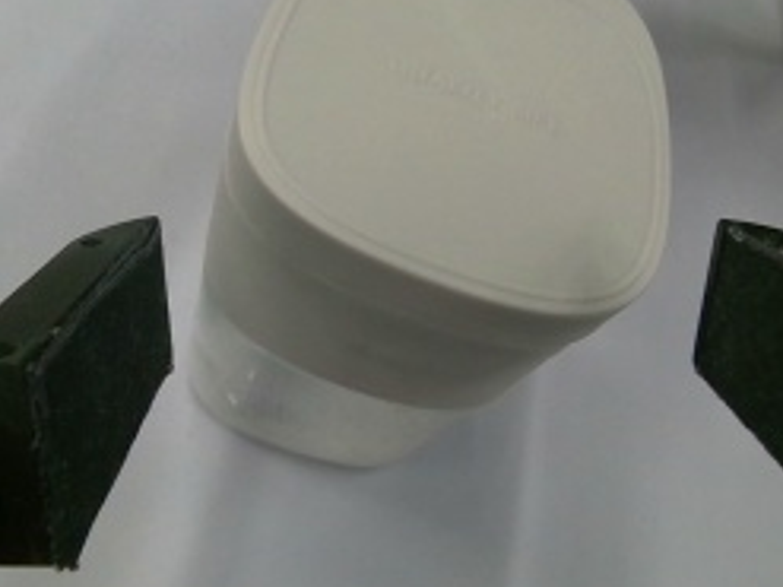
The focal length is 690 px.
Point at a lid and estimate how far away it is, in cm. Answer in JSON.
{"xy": [451, 134], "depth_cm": 11.2}
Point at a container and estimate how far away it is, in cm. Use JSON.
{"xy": [442, 207], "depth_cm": 10.5}
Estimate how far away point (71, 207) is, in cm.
20.9
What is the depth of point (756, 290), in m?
0.087
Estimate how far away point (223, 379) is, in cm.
16.7
